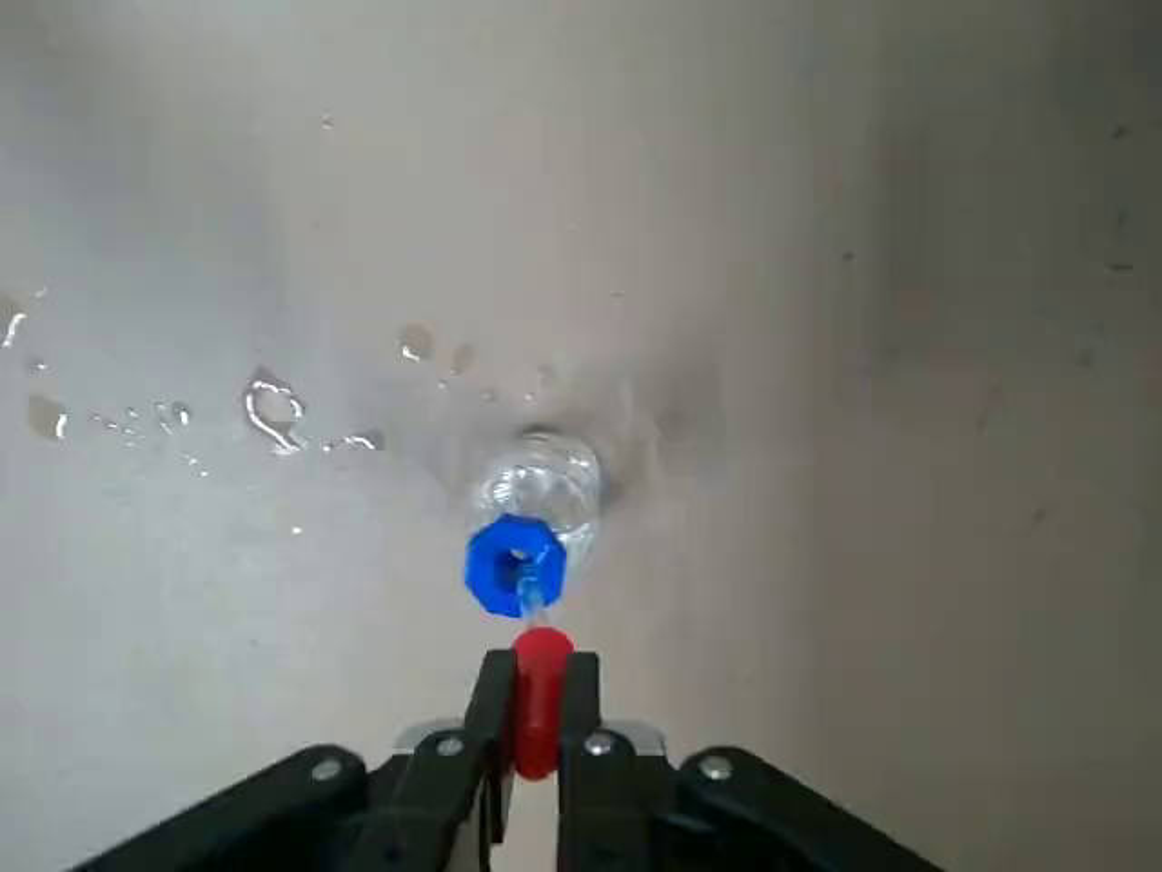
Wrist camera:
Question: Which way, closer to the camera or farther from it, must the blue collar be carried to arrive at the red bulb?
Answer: closer

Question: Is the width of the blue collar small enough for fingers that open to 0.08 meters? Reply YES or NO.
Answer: YES

